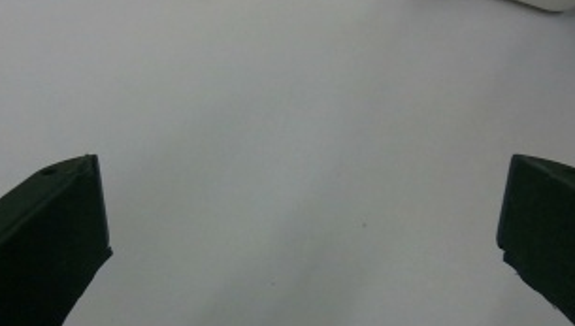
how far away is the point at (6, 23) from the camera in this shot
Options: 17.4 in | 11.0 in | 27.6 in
11.0 in

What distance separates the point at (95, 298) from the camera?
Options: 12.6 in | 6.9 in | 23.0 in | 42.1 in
6.9 in

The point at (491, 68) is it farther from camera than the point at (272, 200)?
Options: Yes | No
Yes

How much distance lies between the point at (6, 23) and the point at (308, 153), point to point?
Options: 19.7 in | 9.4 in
9.4 in

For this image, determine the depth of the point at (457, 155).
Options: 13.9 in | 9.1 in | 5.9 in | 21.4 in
9.1 in

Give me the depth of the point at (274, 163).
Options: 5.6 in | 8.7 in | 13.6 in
8.7 in

